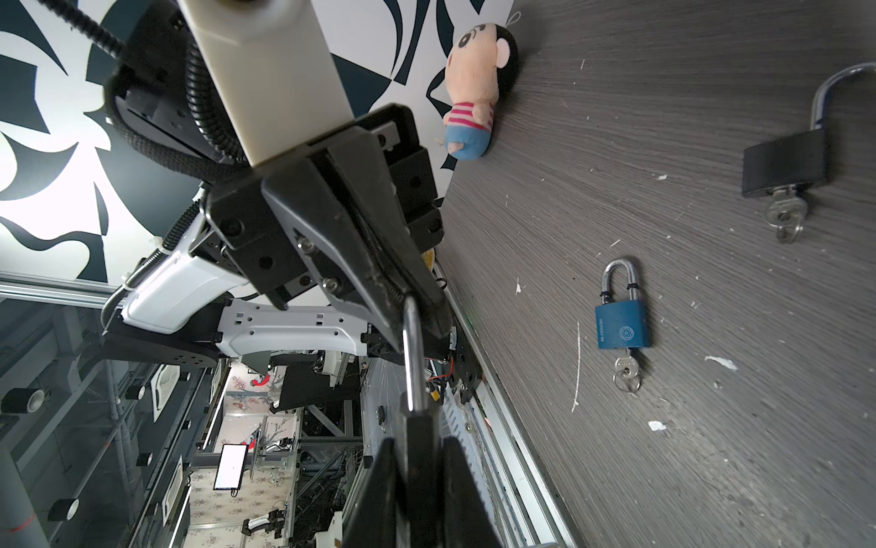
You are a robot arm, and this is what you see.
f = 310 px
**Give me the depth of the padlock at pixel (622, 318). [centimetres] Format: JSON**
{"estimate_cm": 24}

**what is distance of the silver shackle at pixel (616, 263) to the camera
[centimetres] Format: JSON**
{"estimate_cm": 26}

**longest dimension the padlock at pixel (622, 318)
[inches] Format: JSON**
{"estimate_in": 3}

